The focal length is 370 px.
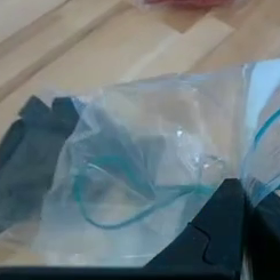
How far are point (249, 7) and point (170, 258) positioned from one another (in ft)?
1.501

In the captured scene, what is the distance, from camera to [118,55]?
1.332 feet

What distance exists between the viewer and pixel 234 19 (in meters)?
0.442

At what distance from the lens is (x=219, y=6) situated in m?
0.452

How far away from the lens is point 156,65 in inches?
15.80

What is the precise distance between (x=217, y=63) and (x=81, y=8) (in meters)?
0.170

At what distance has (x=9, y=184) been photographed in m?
0.284

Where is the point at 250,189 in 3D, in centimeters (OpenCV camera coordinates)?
(2.9, 1.3, 9.4)

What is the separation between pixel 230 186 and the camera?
0.312ft

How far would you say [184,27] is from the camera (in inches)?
17.01

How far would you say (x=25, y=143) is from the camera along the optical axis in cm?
29.7

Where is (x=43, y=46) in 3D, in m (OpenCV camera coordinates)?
(-0.099, -0.099, 0.408)

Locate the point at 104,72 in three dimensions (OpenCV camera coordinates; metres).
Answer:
(-0.035, -0.070, 0.394)

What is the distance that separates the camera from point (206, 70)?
400 millimetres
